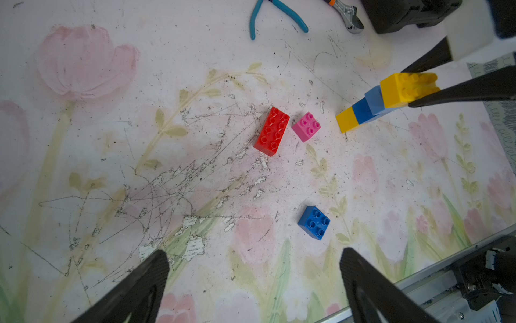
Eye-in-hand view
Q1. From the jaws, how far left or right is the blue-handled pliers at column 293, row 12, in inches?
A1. 2.9 inches right to line up with the blue-handled pliers at column 293, row 12.

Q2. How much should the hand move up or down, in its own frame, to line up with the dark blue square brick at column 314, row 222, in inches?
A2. The gripper's vertical error to the dark blue square brick at column 314, row 222, expressed in its own frame, is 3.9 inches down.

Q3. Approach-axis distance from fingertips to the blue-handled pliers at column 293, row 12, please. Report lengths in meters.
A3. Estimated 0.361 meters.

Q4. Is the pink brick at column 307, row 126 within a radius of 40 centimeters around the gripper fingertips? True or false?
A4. True.

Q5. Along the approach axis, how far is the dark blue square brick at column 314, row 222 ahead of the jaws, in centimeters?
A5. Estimated 12.1 centimeters.

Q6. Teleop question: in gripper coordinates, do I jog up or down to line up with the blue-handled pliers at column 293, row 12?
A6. In the end effector's frame, the vertical direction toward the blue-handled pliers at column 293, row 12 is up.

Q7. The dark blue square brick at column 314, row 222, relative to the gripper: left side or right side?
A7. Right, that's it.

